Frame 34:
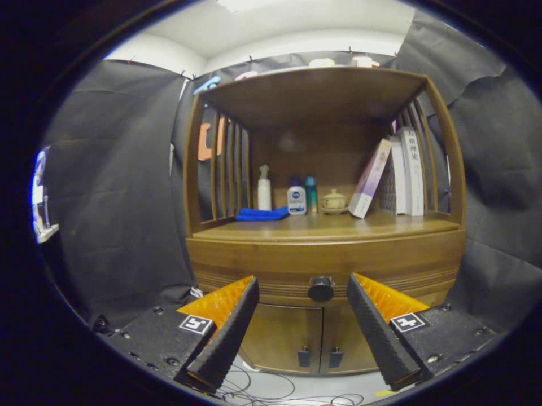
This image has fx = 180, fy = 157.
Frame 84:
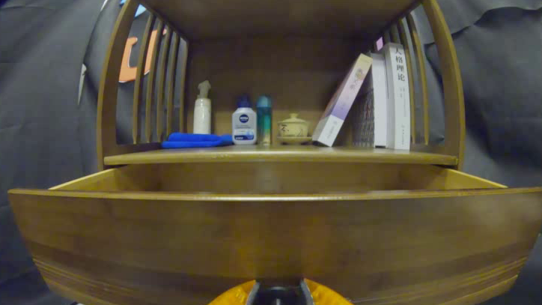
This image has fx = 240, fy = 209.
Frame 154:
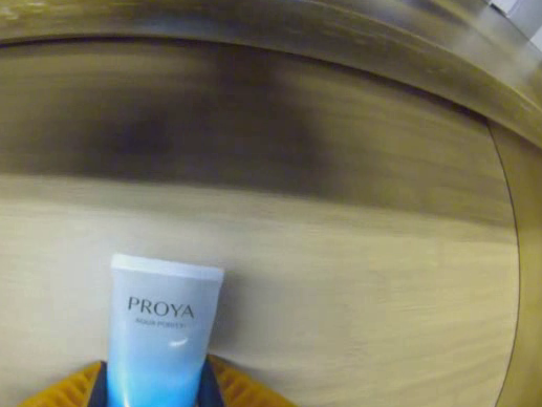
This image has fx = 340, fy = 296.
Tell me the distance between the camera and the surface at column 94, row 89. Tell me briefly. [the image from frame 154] Approximately 160 millimetres.
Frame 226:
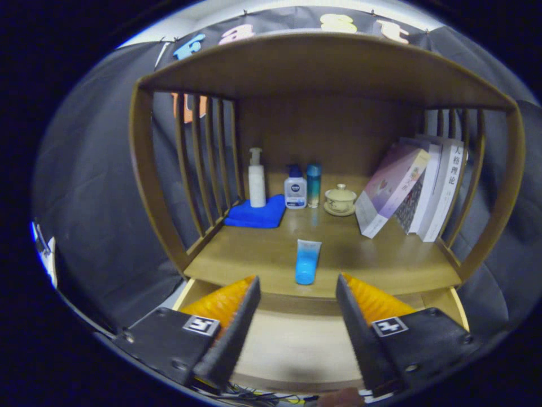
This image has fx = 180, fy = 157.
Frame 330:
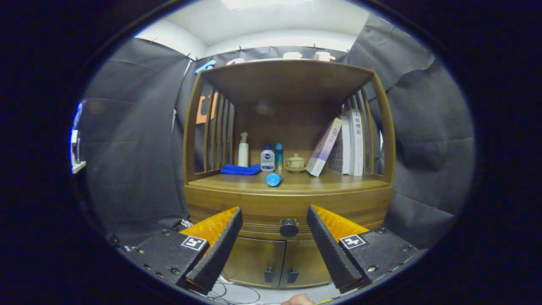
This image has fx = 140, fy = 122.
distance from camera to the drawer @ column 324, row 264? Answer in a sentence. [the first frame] It's 263 millimetres away.
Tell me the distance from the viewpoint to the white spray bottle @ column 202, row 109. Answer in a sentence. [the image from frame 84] I'd estimate 598 millimetres.
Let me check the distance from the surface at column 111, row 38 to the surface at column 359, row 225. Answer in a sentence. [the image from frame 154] It's about 200 millimetres.
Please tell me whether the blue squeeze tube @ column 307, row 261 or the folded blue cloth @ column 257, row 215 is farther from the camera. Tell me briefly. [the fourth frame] Looks like the folded blue cloth.
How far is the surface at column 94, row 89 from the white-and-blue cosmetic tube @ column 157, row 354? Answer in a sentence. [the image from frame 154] I get 159 millimetres.
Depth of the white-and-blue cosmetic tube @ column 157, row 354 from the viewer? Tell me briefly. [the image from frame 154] Looks like 106 millimetres.
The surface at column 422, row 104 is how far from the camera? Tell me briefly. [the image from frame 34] About 600 millimetres from the camera.
